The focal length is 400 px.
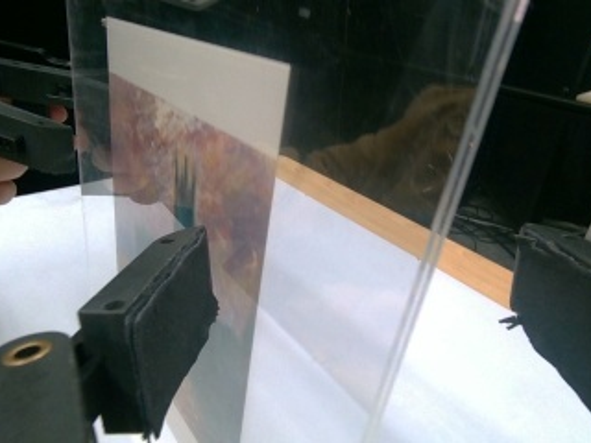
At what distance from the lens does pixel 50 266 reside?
1.376ft

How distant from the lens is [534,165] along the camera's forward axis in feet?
5.037

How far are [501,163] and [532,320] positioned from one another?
1.845 metres

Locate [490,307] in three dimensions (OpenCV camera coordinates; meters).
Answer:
(0.198, 0.087, 0.392)

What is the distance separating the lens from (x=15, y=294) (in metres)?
0.382

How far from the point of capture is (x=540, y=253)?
0.277 ft

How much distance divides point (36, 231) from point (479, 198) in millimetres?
1849

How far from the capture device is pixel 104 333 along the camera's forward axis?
61 millimetres

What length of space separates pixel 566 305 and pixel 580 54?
159.0cm

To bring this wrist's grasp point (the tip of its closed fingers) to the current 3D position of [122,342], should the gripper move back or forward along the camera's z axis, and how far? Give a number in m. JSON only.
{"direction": "back", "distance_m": 0.050}

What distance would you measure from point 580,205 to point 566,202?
56mm

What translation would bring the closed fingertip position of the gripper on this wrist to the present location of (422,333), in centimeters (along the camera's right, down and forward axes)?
(9.8, 9.6, 24.8)

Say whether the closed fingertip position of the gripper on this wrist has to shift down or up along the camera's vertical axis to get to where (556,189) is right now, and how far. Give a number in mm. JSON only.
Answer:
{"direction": "up", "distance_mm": 138}

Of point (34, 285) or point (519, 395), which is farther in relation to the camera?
point (34, 285)

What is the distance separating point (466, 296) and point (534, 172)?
140.3cm

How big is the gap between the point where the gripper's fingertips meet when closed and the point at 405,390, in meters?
0.240

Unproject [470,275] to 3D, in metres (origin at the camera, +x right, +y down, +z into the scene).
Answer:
(0.210, 0.065, 0.466)

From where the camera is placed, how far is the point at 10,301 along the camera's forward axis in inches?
14.74

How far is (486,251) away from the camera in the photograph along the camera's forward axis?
1.750 metres

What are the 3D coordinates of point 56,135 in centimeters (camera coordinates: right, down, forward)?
(-10.9, -3.9, 19.1)

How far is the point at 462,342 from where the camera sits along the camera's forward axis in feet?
1.149

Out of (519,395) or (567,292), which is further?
(519,395)

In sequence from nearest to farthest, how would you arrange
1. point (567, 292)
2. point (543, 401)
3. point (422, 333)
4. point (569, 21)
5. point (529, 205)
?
point (567, 292) → point (543, 401) → point (422, 333) → point (569, 21) → point (529, 205)

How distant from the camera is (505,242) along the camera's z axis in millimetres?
1812

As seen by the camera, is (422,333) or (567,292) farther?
(422,333)

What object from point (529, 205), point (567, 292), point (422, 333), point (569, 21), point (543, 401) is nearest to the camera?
point (567, 292)

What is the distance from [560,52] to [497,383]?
1.430 meters
